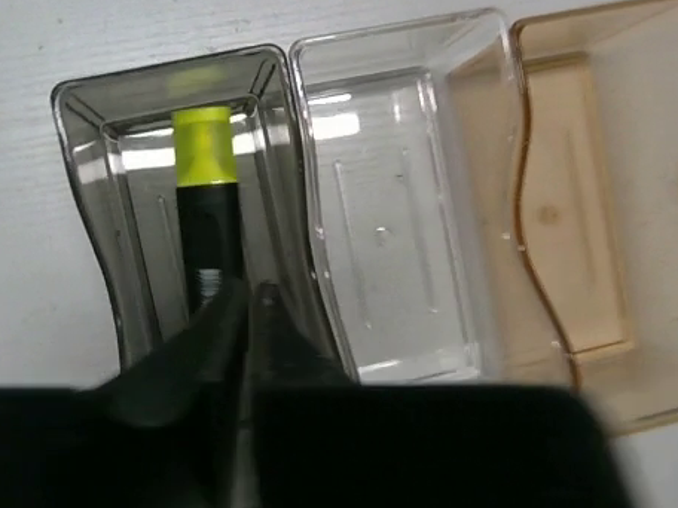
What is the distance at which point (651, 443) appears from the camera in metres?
0.315

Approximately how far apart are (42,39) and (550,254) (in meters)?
0.255

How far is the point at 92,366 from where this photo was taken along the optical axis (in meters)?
0.251

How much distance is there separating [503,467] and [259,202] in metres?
0.235

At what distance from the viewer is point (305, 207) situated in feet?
0.726

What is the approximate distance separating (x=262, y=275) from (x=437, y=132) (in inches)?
4.17

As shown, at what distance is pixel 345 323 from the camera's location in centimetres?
27.6

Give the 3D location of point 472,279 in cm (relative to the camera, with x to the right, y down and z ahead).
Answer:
(6.3, 1.2, 28.8)

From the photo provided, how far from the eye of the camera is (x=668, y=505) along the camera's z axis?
0.320m

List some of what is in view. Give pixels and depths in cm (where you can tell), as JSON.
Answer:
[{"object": "dark grey bin", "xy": [91, 180], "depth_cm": 20.6}, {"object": "yellow-capped marker", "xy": [204, 165], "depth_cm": 23.5}, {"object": "clear bin", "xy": [403, 225]}]

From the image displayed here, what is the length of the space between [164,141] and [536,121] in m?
0.176

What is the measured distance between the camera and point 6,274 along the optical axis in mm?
239

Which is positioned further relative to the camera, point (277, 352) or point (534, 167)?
point (534, 167)

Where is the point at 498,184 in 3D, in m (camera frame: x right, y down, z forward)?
(0.075, -0.033, 0.287)

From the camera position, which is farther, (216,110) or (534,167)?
(534,167)

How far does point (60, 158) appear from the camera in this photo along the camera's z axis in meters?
0.241

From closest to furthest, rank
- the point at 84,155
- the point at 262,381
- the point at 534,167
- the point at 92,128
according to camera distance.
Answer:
the point at 262,381
the point at 84,155
the point at 92,128
the point at 534,167

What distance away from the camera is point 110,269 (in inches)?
8.26
